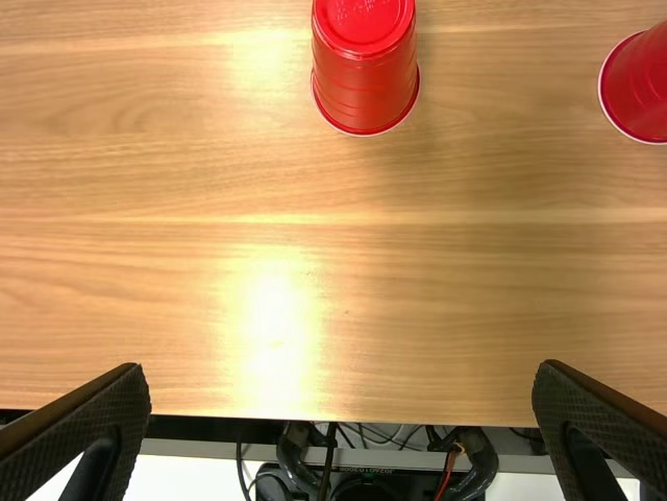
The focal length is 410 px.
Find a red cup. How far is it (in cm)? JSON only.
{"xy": [365, 78], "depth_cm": 26.7}
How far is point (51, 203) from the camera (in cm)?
37.7
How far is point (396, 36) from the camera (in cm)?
24.2
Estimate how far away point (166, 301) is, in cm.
36.9
